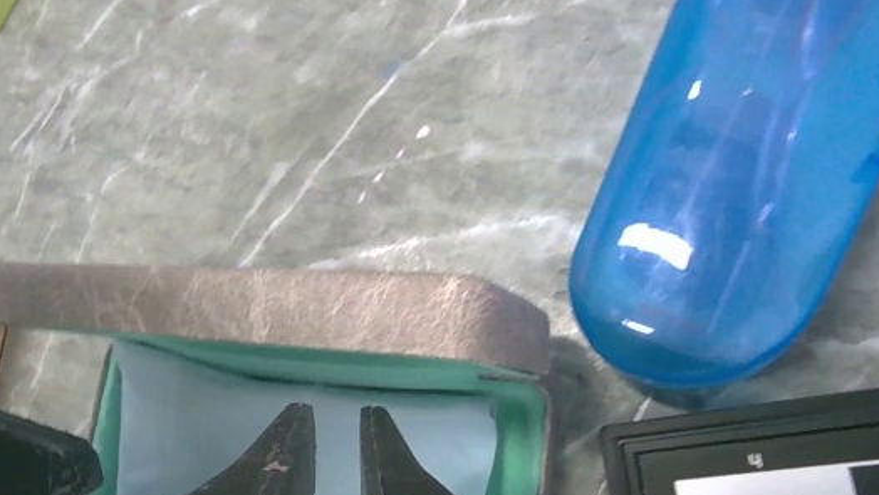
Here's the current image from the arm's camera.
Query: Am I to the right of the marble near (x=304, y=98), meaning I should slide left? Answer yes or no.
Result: Yes.
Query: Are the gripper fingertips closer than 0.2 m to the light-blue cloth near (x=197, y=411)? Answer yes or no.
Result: Yes.
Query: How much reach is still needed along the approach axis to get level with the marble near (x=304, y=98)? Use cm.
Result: About 15 cm.
